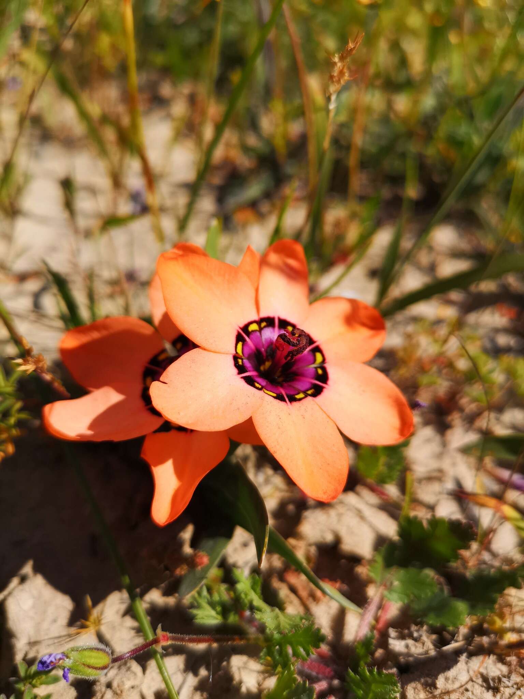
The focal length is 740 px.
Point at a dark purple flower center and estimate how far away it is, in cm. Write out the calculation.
Position in the image: (158, 372)
Edge pixels: (155, 431), (179, 335)
Apparent size = √((179 − 155)² + (431 − 335)²) = 99 px
True size ≈ 1.8 cm
Distance = focal length × true size / apparent size = 740 × 1.8 / 99 = 13.5 cm
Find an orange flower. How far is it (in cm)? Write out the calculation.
Position in the image: (128, 400)
Edge pixels: (95, 321), (189, 499)
Apparent size = √((189 − 95)² + (499 − 321)²) = 201 px
True size ≈ 3.5 cm
Distance = focal length × true size / apparent size = 740 × 3.5 / 201 = 12.9 cm
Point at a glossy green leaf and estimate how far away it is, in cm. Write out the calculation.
Position in the image: (238, 502)
Edge pixels: (216, 467), (266, 548)
Apparent size = √((266 − 216)² + (548 − 467)²) = 95 px
True size ≈ 1.7 cm
Distance = focal length × true size / apparent size = 740 × 1.7 / 95 = 13.2 cm
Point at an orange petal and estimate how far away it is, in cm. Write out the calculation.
Position in the image: (100, 416)
Edge pixels: (43, 418), (159, 416)
Apparent size = √((159 − 43)² + (418 − 416)²) = 116 px
True size ≈ 2.0 cm
Distance = focal length × true size / apparent size = 740 × 2.0 / 116 = 12.8 cm
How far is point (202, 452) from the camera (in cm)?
12.3
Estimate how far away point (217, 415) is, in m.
0.117
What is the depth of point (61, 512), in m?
0.154
